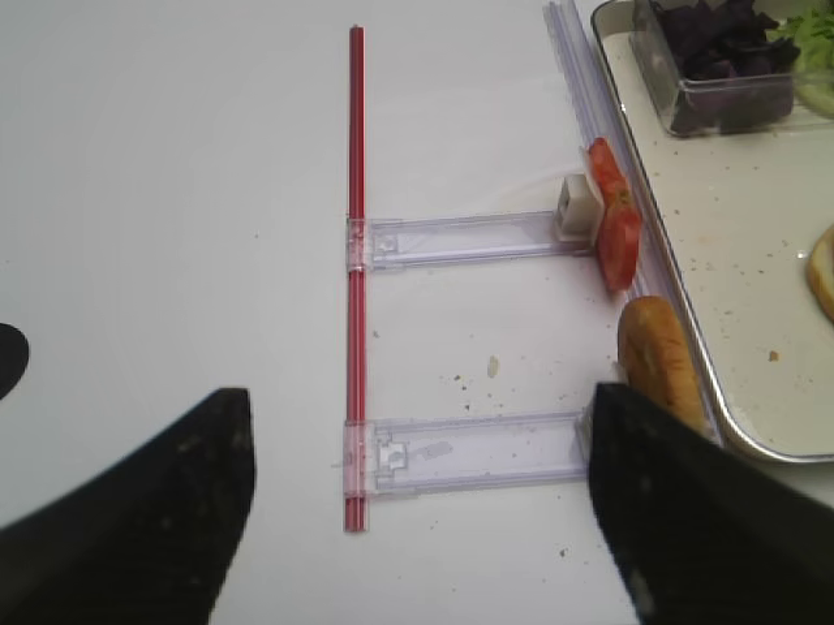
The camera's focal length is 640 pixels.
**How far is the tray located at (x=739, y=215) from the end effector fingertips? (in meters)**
0.354

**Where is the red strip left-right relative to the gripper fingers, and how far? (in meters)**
left by 0.031

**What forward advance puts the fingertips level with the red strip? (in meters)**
0.154

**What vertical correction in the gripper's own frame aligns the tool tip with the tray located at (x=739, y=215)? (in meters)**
down by 0.038

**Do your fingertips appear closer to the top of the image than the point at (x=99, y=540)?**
yes

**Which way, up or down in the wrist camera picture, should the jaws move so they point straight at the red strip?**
down

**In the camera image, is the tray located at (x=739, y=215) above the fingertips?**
yes

